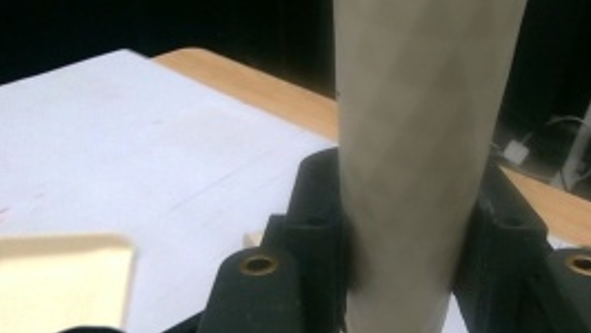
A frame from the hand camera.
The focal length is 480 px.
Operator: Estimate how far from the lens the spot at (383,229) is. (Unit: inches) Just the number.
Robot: 3.1
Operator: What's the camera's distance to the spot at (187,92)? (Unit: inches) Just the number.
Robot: 20.1
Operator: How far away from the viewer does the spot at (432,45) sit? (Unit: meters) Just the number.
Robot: 0.059
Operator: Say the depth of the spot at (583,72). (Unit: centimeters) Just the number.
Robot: 141.0
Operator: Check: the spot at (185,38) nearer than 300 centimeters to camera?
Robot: yes
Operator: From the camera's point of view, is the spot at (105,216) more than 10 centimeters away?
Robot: yes
